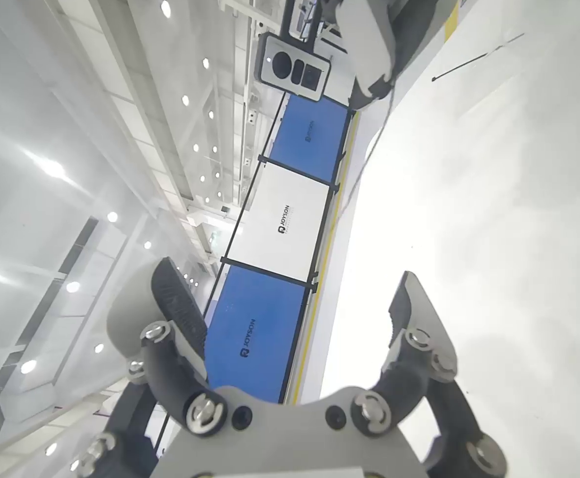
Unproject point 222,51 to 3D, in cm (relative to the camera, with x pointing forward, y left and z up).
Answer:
(411.7, 123.0, 339.2)

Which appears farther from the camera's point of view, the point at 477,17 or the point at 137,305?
the point at 477,17

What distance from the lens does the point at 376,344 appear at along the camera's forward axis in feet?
0.972

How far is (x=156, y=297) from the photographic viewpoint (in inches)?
3.22

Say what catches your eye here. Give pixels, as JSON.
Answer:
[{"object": "zip tie", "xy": [478, 57]}]

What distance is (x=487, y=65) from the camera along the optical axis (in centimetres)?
30.8

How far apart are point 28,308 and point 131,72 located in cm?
370.0

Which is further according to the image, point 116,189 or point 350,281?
point 116,189

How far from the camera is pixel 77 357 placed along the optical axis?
3.881 meters

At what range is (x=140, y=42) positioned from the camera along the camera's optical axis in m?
3.194

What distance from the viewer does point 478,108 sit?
0.295 meters

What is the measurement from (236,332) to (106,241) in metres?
3.926

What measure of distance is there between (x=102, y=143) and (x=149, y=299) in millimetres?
4661

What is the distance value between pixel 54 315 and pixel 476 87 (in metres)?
5.218

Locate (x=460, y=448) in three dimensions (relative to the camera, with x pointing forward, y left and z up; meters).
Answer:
(0.060, -0.048, -0.059)

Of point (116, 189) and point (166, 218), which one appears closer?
point (116, 189)

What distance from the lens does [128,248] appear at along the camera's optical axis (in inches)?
172.81

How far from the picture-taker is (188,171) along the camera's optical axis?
5219 millimetres
